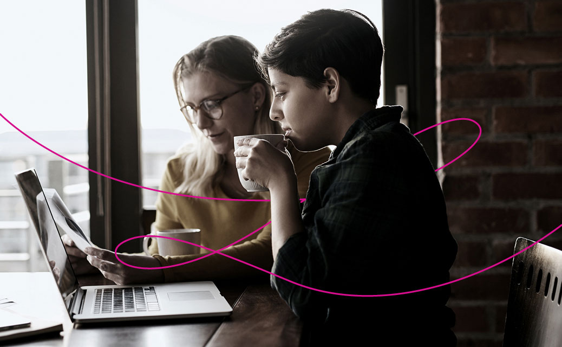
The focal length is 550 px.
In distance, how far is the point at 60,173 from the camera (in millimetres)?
2467

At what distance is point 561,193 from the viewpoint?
1.56 m

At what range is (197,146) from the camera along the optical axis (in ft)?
5.39

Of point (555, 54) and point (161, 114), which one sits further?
point (161, 114)

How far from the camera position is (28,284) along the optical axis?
1.11 metres

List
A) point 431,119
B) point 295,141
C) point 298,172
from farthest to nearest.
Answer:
1. point 431,119
2. point 298,172
3. point 295,141

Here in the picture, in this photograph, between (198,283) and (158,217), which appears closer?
(198,283)

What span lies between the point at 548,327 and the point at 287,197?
461 mm

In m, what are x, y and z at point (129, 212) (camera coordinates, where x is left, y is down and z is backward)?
(0.52, 0.13, -1.86)

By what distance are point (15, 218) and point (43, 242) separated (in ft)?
9.30

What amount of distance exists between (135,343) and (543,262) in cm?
67

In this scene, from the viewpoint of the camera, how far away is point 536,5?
1531 millimetres

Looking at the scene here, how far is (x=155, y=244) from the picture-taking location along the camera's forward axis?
57.8 inches

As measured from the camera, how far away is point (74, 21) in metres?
1.77

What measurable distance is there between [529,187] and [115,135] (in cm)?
132

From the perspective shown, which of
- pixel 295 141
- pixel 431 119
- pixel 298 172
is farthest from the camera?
pixel 431 119

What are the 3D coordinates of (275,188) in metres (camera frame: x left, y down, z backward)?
(0.01, 0.02, -0.89)

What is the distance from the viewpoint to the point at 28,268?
327 centimetres

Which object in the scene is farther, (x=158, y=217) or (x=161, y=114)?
(x=161, y=114)

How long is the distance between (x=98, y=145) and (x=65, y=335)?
3.76ft

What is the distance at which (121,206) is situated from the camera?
1861 mm

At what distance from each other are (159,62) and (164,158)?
353 millimetres

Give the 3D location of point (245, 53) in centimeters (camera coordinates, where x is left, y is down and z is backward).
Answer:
(10, -33, -152)
